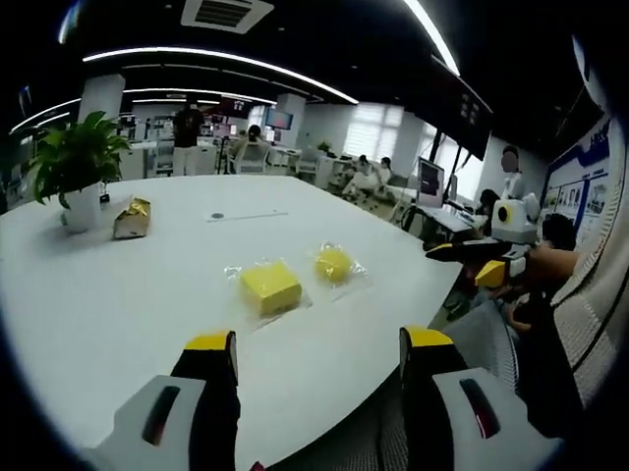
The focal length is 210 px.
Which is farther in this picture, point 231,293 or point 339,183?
point 339,183

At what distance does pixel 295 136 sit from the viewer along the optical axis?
20.970 ft

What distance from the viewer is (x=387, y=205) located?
4580mm

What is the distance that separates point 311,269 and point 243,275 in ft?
0.569

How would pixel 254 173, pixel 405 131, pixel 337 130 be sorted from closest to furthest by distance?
pixel 254 173, pixel 405 131, pixel 337 130

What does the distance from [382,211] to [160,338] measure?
4.209 metres

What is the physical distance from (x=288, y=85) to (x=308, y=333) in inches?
251.96

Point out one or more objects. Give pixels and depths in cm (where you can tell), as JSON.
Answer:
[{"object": "small gold box", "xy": [132, 218]}, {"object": "square block", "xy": [270, 287], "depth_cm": 32.0}, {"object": "round block", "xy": [334, 263], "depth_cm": 43.0}, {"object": "potted plant", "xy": [79, 167]}, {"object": "white table", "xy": [147, 294], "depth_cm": 25.7}]

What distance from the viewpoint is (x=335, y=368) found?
249mm

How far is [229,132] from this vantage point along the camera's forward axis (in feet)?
9.848

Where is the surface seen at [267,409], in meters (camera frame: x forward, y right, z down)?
(0.173, -0.058, 0.201)

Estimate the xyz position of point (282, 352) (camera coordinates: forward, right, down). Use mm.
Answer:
(256, -50, 163)

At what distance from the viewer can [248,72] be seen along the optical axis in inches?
152.37

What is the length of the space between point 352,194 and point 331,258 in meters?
3.747

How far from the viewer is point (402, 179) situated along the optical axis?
4489mm

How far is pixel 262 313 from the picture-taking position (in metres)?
0.308

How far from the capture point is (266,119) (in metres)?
3.283

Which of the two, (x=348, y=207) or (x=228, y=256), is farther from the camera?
(x=348, y=207)
